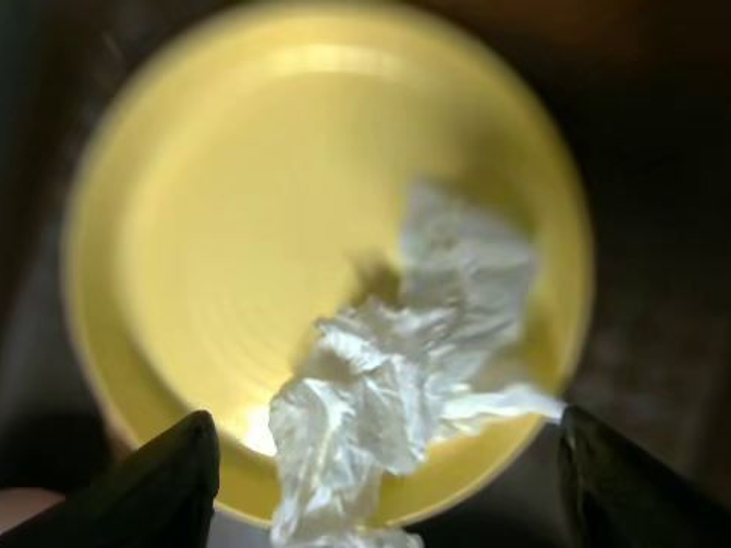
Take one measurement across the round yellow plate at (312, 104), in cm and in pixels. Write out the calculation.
Real span: about 19.2 cm
Opposite edges: (77, 345), (554, 127)
Span in pixels = sqrt((554 - 77)^2 + (345 - 127)^2) = 524 px
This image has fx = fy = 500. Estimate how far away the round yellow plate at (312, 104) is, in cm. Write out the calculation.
Depth = focal length * real span / span in pixels = 500 * 19.2 / 524 = 18.3 cm
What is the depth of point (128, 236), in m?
0.19
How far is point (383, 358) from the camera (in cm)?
17.6
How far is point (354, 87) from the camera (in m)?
0.18
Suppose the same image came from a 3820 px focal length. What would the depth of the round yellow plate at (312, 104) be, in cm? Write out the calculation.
Depth = focal length * real span / span in pixels = 3820 * 19.2 / 524 = 140.0 cm
